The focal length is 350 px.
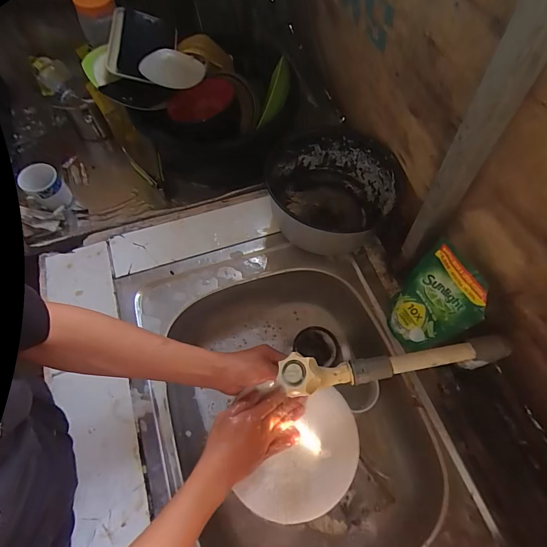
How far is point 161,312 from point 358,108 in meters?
0.57

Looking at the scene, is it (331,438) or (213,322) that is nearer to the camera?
(331,438)

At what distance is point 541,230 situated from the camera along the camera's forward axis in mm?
384

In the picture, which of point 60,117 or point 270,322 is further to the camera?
point 60,117

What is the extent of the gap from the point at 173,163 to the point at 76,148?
1.262ft

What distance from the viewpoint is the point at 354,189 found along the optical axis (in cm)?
74.5

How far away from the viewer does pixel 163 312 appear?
2.055 feet

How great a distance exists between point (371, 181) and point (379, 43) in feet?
0.77

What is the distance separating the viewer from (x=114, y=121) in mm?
938

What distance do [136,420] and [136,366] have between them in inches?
5.58

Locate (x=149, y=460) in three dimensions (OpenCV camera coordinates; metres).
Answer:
(-0.179, 0.269, 0.504)

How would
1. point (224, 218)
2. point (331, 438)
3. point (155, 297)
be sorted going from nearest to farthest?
point (331, 438)
point (155, 297)
point (224, 218)

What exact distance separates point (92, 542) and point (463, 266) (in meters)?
0.61

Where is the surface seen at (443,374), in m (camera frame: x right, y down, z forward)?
(0.277, 0.164, 0.569)

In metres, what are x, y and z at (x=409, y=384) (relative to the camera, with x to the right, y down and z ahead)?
(0.218, 0.179, 0.564)

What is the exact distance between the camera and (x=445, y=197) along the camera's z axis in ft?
1.54

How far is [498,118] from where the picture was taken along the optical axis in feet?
1.17

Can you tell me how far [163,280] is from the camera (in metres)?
0.64

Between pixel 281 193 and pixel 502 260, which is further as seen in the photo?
pixel 281 193

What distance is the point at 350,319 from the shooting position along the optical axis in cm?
72.0

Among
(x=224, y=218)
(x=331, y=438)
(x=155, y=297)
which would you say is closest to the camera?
(x=331, y=438)

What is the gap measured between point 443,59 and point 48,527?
675 millimetres

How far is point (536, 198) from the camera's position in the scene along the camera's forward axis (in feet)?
1.23
